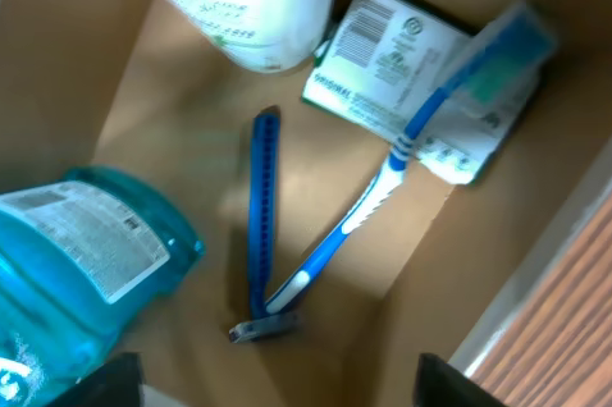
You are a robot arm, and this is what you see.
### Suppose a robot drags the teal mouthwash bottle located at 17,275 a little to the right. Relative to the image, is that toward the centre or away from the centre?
toward the centre

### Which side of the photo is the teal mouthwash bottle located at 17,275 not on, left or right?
right

